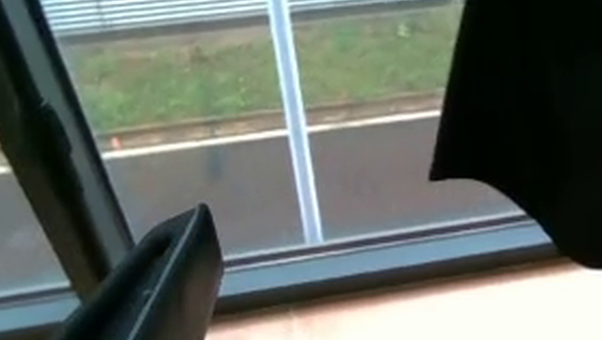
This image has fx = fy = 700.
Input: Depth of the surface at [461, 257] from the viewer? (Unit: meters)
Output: 1.45 m
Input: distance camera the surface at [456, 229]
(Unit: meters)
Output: 1.51 m
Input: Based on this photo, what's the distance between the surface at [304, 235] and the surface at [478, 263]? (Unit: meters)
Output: 0.38 m
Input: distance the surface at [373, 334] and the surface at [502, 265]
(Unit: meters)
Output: 0.33 m
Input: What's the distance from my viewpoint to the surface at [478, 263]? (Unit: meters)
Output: 1.47 m
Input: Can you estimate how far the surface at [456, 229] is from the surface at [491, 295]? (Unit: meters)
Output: 0.17 m
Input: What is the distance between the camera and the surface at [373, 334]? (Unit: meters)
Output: 1.40 m
